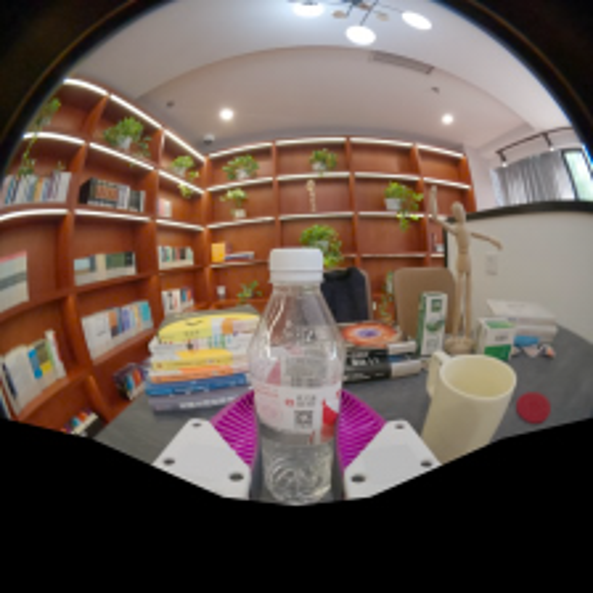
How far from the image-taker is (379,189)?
87.18 inches

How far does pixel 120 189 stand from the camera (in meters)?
1.154

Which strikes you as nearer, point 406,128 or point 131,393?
point 131,393

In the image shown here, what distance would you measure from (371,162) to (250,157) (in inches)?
52.42

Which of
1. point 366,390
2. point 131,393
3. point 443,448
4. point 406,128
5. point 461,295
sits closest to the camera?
point 443,448

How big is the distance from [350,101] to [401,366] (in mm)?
2221

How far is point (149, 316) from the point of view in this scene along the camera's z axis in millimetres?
1609

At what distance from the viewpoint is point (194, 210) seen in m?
2.379

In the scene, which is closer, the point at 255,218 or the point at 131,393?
the point at 131,393

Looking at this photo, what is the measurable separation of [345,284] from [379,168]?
1928 mm

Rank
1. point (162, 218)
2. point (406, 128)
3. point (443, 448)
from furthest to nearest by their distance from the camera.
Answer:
point (406, 128), point (162, 218), point (443, 448)

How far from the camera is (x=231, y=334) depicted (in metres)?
0.398

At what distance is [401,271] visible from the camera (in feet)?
3.303

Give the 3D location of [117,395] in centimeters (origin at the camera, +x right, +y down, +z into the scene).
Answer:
(-132.8, 74.0, 117.8)

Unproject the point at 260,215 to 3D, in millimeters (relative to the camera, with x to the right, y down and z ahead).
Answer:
(-400, -871, 2403)

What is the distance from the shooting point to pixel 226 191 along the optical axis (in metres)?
2.384

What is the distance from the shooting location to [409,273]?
994mm

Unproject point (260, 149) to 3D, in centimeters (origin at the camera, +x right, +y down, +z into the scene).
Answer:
(-41.5, -165.2, 222.1)

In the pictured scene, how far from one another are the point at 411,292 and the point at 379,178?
1.746 m

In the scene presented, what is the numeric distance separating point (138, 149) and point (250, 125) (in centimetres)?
125.5

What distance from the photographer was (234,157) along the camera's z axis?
230.1cm

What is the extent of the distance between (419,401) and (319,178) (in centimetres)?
237.4

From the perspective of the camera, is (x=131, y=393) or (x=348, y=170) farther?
(x=348, y=170)
